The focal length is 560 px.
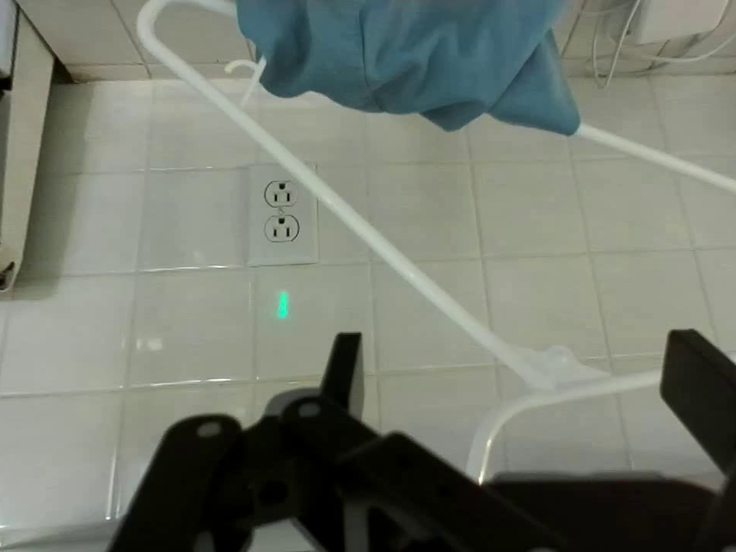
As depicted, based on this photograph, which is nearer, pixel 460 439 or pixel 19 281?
pixel 460 439

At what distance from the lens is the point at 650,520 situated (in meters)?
0.083

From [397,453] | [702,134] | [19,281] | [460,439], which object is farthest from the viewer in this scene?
[702,134]

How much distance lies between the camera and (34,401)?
0.551 metres

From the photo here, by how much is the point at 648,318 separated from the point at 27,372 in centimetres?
61.7

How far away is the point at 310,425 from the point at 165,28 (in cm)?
58.3

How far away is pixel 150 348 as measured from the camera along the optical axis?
1.860 ft

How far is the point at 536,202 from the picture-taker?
0.615m

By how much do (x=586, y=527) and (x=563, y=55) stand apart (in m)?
0.648

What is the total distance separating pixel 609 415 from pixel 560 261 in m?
0.164

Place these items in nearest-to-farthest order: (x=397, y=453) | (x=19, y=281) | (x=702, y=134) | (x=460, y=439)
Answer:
(x=397, y=453) < (x=460, y=439) < (x=19, y=281) < (x=702, y=134)

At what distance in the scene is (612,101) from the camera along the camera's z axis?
2.174 feet

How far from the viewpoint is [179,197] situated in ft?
2.036

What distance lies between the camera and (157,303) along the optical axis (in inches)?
22.91

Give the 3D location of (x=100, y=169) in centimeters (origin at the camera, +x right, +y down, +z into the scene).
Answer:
(-28.6, -11.4, 63.1)

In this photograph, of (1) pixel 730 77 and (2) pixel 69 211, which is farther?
(1) pixel 730 77

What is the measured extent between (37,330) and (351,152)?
14.33 inches

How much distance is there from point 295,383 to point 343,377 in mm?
436

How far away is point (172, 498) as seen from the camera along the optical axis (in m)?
0.091

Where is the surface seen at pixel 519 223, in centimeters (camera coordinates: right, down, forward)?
(16.6, -5.8, 60.6)

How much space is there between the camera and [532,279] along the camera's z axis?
1.915ft

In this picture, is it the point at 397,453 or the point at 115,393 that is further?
the point at 115,393

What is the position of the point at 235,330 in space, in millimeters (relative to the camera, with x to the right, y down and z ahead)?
(-131, 54, 573)
